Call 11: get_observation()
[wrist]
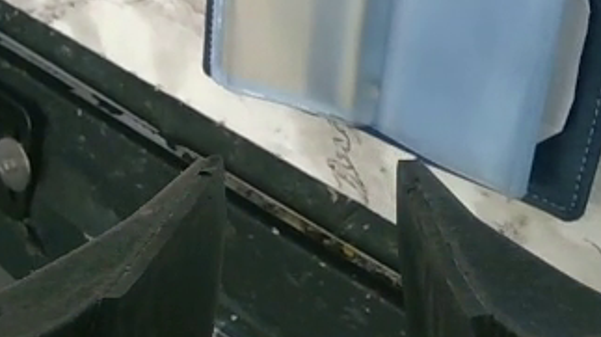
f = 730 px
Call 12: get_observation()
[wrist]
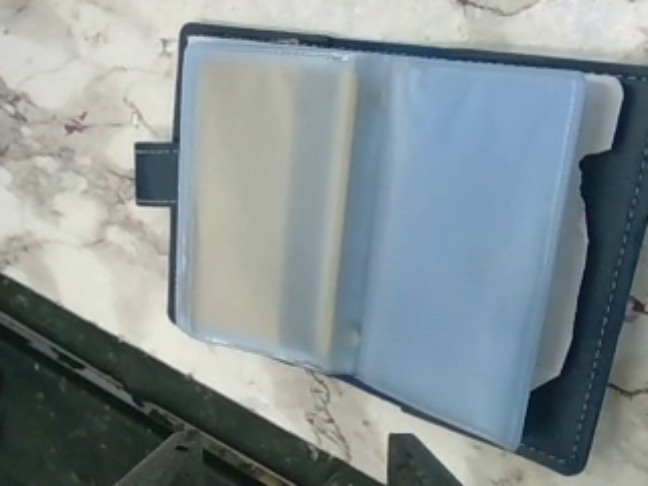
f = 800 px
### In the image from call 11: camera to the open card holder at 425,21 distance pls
22.5 cm

